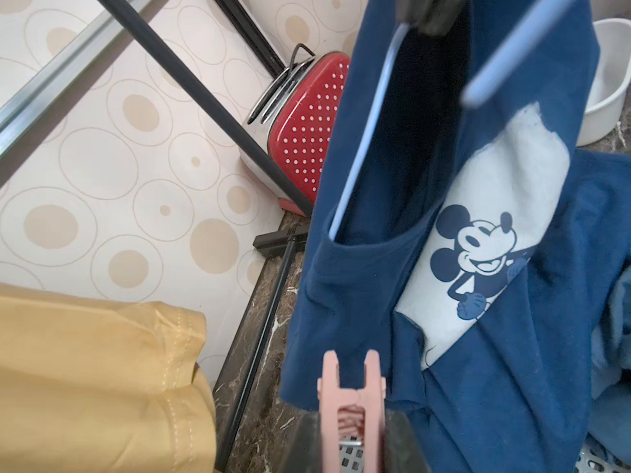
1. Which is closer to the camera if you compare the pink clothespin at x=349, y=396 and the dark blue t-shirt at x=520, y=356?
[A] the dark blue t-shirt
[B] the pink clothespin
B
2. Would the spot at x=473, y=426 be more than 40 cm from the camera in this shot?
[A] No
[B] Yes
A
